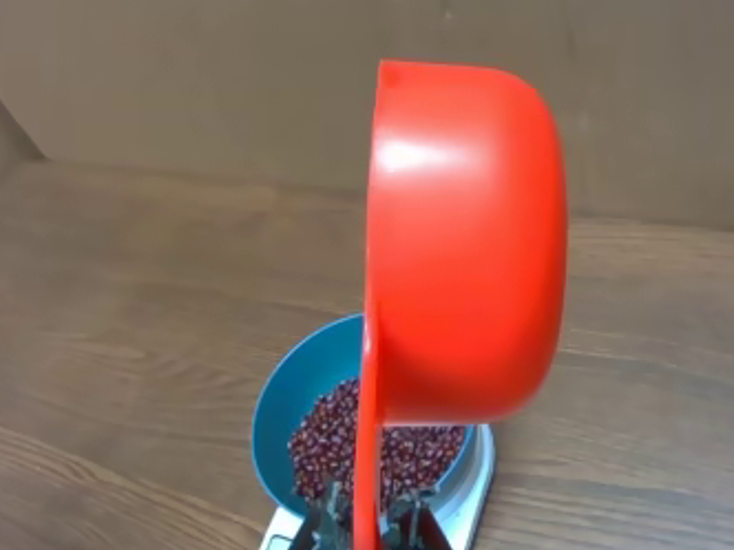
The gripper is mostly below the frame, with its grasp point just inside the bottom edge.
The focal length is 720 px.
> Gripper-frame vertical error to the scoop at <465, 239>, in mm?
up by 38mm
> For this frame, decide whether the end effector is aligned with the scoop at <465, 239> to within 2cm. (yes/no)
no
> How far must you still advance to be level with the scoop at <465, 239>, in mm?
around 9mm
